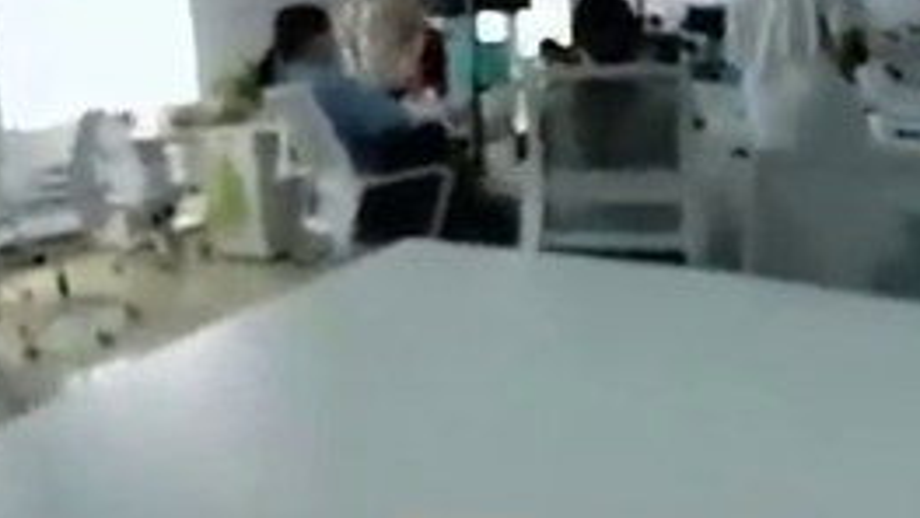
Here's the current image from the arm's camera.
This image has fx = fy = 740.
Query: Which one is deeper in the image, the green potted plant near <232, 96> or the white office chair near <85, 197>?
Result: The green potted plant.
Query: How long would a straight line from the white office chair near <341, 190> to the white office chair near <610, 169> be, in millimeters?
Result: 885 mm.
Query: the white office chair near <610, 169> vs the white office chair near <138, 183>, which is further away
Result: The white office chair near <138, 183>.
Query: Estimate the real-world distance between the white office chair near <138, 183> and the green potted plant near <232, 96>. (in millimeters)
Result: 750 mm.
